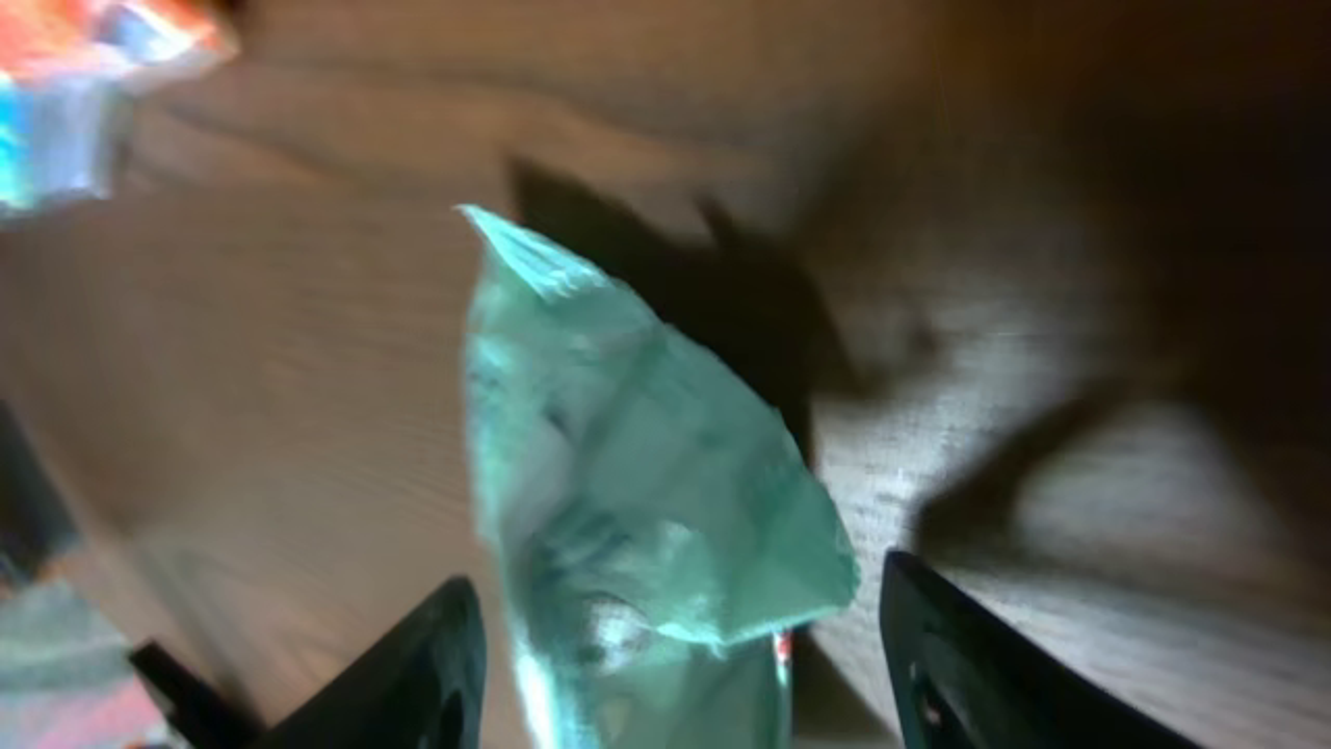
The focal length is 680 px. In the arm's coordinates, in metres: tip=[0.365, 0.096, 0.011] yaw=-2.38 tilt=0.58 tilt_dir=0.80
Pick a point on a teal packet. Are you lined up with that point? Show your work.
Teal packet: pixel (658, 523)
Going straight down, the gripper lands at: (658, 619)
Offset right in the image ≈ -0.001 m
Offset up in the image ≈ 0.015 m
Image right, in the arm's axes = (cos(yaw), sin(yaw)) = (cos(-2.38), sin(-2.38)) = (-0.724, -0.690)
Image up, in the arm's axes = (-sin(yaw), cos(yaw)) = (0.690, -0.724)
Move = offset right × image right + offset up × image up = -0.001 × (-0.724, -0.690) + 0.015 × (0.690, -0.724) = (0.011, -0.010) m
Goal = tip + move = (0.365, 0.096) + (0.011, -0.010) = (0.376, 0.086) m
Length of the move = √(0.011² + (-0.010)²) = 0.015 m
Lined up (within 0.02 m)? 0.015 < 0.02, so yes
